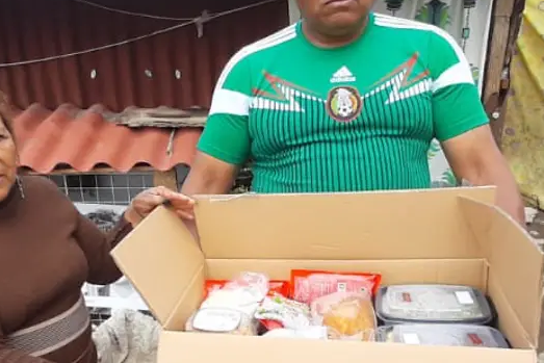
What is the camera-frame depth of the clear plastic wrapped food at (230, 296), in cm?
155.7
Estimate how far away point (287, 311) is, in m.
1.441
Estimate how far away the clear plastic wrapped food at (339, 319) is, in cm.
145.2
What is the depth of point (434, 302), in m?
1.461
